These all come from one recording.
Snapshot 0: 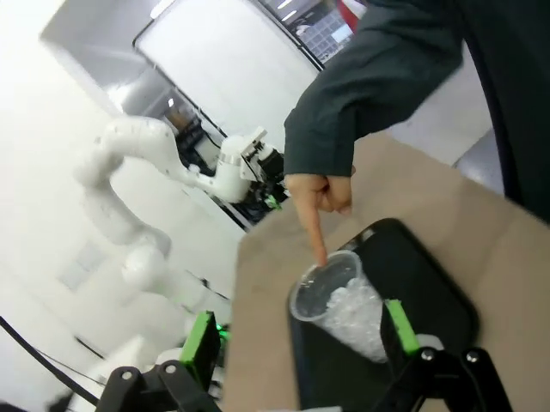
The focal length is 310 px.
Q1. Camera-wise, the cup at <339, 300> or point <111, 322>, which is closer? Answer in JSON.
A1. {"result": "cup at <339, 300>"}

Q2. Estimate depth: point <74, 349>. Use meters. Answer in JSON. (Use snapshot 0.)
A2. {"result_m": 2.27}

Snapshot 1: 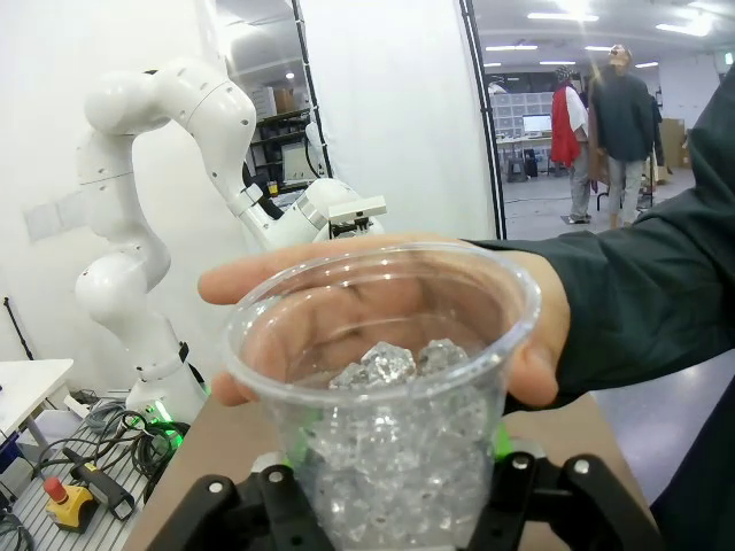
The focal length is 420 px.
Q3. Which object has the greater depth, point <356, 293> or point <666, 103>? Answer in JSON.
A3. {"result": "point <666, 103>"}

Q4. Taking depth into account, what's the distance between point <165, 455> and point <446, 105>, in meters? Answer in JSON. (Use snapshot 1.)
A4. {"result_m": 2.07}

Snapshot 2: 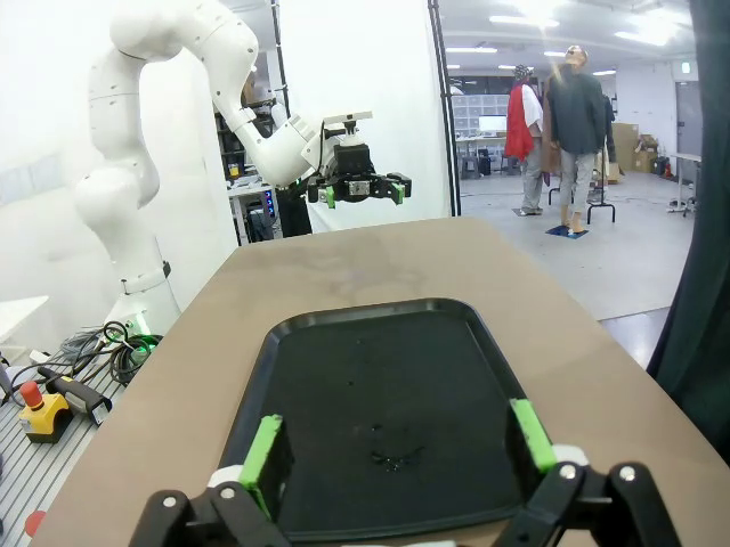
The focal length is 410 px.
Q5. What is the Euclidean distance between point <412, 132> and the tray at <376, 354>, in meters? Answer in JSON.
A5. {"result_m": 2.06}

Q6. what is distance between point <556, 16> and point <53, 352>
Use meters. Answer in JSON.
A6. {"result_m": 6.61}

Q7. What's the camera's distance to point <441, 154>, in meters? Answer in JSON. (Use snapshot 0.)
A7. {"result_m": 2.08}

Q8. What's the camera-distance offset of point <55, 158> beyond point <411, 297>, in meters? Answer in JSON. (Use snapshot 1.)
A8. {"result_m": 1.47}

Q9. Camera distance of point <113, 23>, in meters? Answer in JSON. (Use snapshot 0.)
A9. {"result_m": 2.06}

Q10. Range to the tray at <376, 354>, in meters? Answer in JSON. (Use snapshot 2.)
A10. {"result_m": 0.45}

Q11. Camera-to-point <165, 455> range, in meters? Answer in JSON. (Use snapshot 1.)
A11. {"result_m": 0.67}

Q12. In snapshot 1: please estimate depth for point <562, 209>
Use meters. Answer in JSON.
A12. {"result_m": 4.47}

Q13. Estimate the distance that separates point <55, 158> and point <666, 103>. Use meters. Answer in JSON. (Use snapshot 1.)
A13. {"result_m": 7.97}

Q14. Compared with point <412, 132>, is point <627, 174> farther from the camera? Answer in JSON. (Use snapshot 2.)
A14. {"result": true}

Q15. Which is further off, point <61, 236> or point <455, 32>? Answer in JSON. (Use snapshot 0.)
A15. {"result": "point <61, 236>"}

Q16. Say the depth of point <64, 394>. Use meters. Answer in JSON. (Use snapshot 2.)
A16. {"result_m": 0.58}

